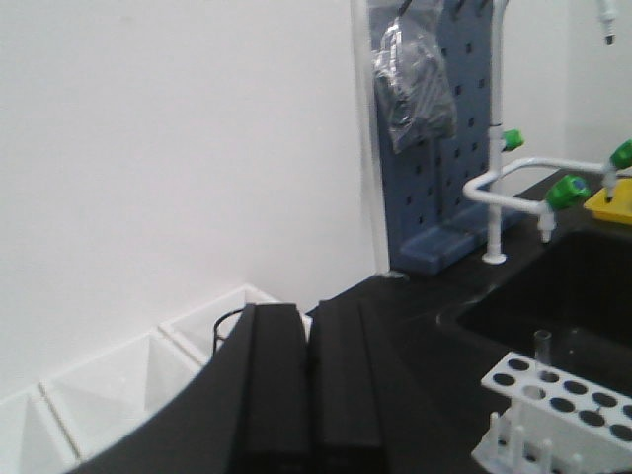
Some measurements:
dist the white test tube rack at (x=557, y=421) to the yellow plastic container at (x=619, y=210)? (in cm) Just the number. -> 80.9
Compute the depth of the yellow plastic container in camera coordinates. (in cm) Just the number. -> 111.5
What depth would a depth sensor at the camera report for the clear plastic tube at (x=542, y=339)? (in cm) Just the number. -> 53.6
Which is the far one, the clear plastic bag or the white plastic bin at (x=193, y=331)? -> clear plastic bag
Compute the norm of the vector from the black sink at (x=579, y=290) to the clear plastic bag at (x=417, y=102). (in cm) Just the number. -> 60.0
